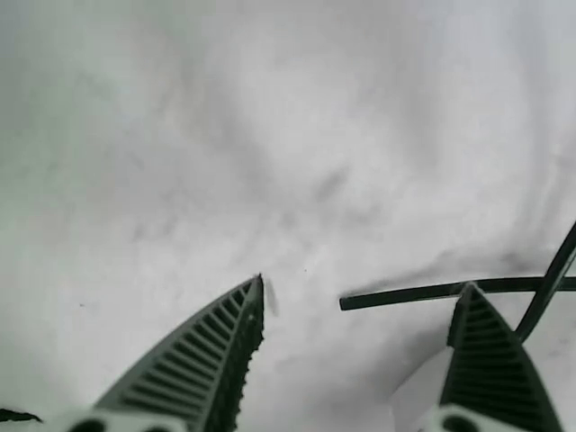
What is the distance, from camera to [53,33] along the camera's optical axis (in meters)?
0.135

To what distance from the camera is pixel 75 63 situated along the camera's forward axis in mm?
139

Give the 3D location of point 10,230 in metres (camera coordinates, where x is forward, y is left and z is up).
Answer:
(0.172, 0.118, -0.006)

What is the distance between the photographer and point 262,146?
5.78 inches

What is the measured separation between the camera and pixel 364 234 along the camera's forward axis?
0.524 ft

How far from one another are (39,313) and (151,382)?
140mm

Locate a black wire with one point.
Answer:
(423, 290)

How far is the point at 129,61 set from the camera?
0.137 m

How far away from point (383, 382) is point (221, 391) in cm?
13.1

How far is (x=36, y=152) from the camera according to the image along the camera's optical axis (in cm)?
15.5

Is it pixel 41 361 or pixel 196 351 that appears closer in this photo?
pixel 196 351

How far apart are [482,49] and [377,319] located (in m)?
0.113

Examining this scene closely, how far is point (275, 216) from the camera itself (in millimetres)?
159

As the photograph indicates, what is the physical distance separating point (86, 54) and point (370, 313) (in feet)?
0.484

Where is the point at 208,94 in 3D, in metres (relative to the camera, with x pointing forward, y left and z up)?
(0.140, 0.028, 0.042)

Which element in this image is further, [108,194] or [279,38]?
[108,194]

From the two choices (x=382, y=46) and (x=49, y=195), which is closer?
(x=382, y=46)

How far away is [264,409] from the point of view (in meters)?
0.213
